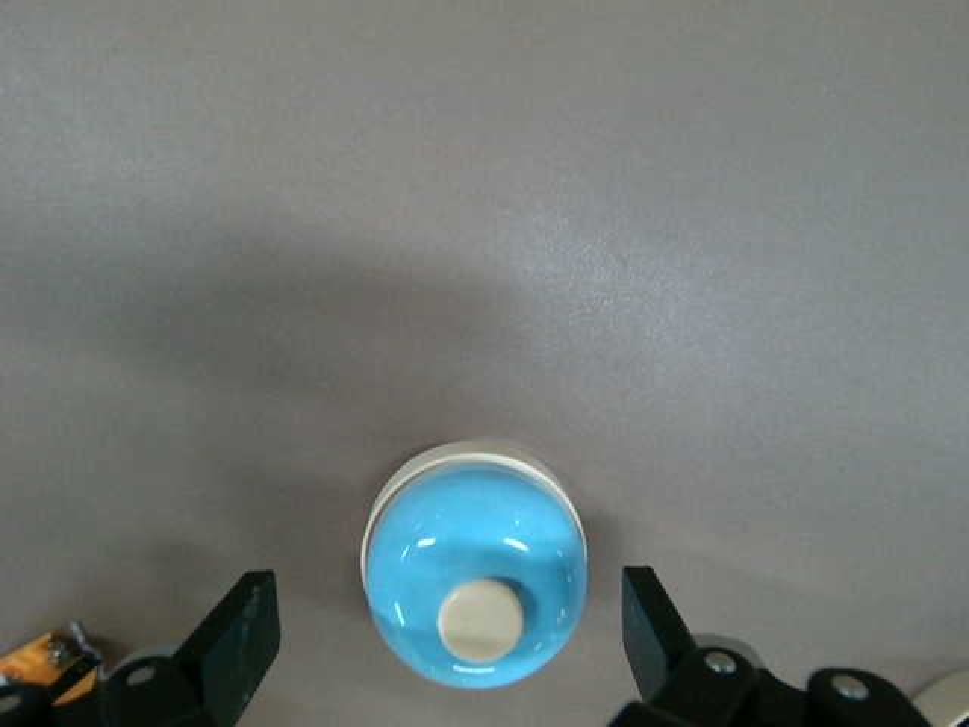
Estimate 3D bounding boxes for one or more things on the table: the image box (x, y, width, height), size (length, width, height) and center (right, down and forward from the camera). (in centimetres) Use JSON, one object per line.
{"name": "blue lidded bowl", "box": [362, 442, 225, 247], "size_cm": [5.5, 5.4, 3.9], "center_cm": [-0.2, 5.2, 15.5]}

